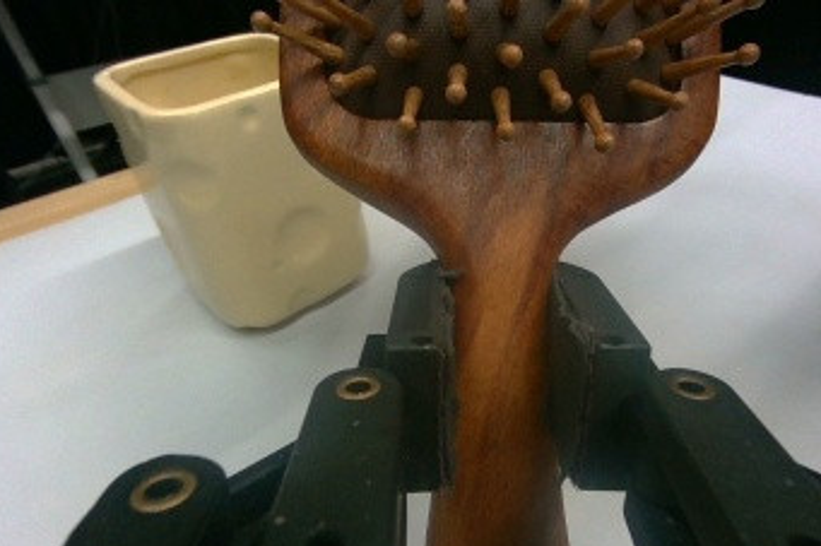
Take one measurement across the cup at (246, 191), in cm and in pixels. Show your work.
Physical size ≈ 12.9 cm
Opposite edges: (177, 52), (304, 306)
Size in pixels = √((304 − 177)² + (306 − 52)²) = 284 px
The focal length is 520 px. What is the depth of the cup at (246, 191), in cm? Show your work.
Distance = focal length × physical size / size in pixels = 520 × 12.9 / 284 = 23.6 cm
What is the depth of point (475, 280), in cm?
8.3
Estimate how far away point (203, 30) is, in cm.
156.3
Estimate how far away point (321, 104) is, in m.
0.081
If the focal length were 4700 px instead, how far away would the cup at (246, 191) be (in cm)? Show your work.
Distance = focal length × physical size / size in pixels = 4700 × 12.9 / 284 = 213.5 cm
